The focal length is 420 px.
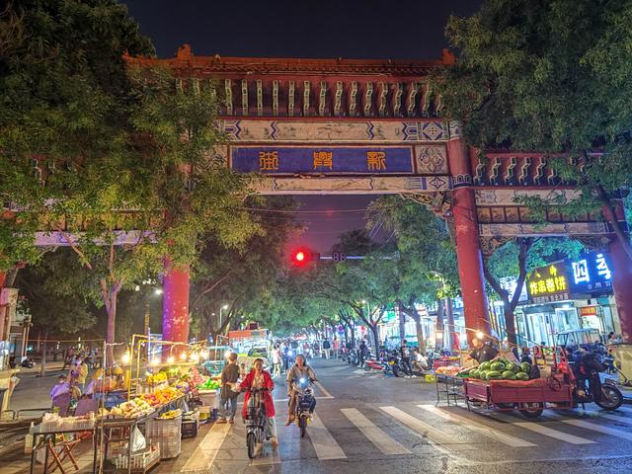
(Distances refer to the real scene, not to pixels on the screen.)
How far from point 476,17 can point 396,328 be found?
210ft

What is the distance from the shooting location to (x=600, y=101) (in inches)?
415

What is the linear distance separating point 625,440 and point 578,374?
3876 mm

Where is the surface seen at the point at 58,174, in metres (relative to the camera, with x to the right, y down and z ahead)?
(-5.99, -1.46, 9.90)

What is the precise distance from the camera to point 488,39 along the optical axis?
11508mm

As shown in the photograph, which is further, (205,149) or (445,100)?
(445,100)

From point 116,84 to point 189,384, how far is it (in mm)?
11082

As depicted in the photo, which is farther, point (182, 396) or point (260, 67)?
point (260, 67)

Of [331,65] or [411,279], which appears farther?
[411,279]

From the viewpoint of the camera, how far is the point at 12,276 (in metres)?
17.4

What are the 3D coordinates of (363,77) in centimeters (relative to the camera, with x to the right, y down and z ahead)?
(179, -597, 1591)

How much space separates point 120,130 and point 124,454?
7.69 meters

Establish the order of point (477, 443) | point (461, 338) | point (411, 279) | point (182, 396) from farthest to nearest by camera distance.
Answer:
point (461, 338) → point (411, 279) → point (182, 396) → point (477, 443)

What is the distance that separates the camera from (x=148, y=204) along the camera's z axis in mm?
10953

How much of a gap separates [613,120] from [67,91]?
13441 millimetres

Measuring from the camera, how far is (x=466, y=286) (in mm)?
15734

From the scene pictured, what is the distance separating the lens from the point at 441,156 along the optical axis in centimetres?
1689

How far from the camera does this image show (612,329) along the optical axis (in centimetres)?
2697

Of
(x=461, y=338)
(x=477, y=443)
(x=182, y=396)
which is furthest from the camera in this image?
(x=461, y=338)

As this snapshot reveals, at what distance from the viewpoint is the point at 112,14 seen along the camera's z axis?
15266mm

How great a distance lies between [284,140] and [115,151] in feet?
23.6

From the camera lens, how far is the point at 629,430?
9211 mm

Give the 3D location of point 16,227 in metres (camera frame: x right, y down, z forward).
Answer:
(-7.13, -0.22, 10.11)
